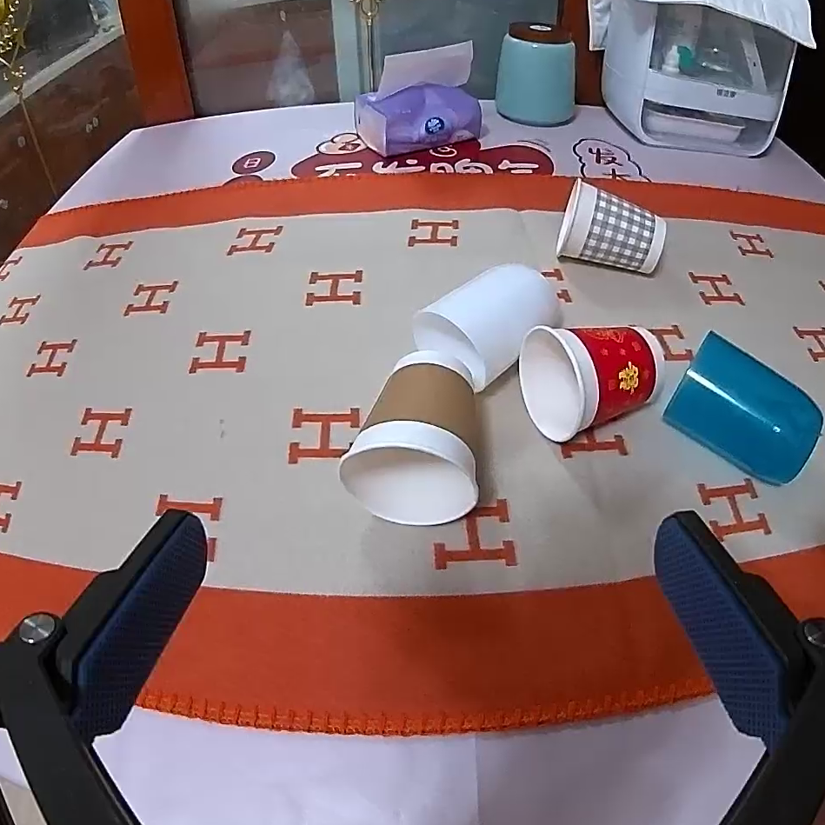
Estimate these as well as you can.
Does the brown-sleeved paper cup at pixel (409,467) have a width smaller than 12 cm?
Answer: Yes
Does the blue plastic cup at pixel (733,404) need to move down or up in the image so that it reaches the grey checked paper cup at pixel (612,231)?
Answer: Up
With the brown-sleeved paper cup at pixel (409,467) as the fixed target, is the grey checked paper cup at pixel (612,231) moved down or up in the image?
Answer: Down
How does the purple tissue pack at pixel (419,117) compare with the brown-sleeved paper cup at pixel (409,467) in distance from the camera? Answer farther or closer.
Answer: Farther
